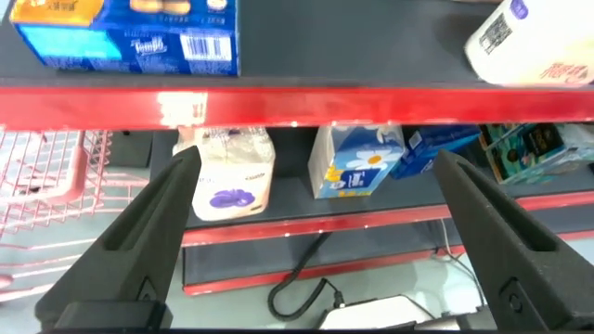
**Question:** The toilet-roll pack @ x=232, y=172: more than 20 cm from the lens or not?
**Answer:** Yes

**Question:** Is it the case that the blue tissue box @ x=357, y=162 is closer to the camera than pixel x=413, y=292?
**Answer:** Yes

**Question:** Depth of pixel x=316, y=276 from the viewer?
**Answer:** 108 cm

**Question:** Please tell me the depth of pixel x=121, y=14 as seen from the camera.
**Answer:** 23 cm

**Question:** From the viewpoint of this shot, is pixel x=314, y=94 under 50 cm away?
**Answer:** Yes

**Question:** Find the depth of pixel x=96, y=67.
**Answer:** 25 cm

